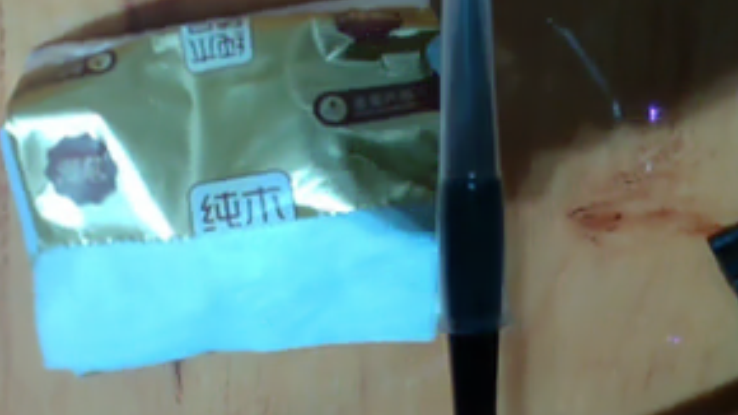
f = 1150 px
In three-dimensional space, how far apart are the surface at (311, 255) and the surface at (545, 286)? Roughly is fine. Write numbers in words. eleven centimetres
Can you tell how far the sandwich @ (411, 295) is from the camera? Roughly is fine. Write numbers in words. sandwich not found
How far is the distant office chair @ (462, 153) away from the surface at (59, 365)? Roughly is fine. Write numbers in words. can't see any distant office chair
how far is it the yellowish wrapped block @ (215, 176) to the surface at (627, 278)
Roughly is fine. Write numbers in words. sixteen centimetres
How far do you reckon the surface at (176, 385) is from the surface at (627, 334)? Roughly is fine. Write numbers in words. sixteen centimetres
